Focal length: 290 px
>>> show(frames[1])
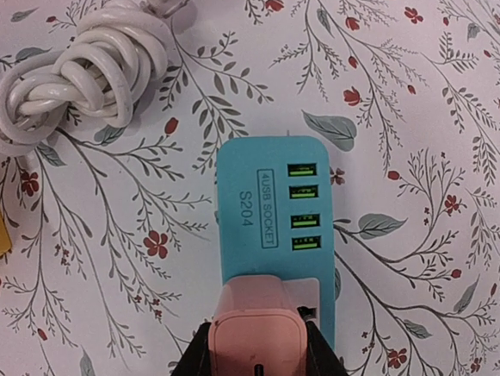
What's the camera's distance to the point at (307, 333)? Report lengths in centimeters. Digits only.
8.2
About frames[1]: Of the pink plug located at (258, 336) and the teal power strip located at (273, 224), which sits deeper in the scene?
teal power strip
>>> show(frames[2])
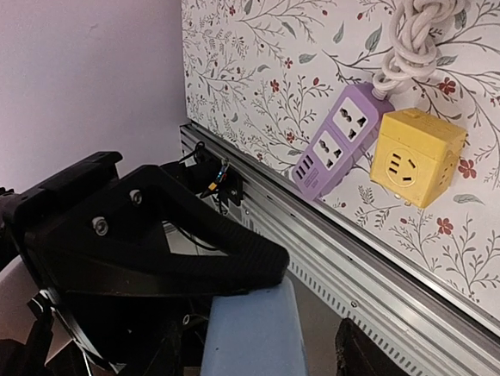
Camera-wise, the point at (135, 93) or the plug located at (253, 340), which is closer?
plug located at (253, 340)
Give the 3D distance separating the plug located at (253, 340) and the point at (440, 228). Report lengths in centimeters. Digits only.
26.1
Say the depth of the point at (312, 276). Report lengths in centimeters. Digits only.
45.5
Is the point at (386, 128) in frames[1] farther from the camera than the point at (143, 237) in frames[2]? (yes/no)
Yes
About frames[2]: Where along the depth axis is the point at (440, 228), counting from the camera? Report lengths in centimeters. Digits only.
24.7
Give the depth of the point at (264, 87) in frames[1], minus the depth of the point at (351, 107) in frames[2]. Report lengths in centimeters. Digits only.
-11.0
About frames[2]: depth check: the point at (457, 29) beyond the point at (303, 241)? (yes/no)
No
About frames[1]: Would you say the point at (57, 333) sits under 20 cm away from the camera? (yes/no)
Yes
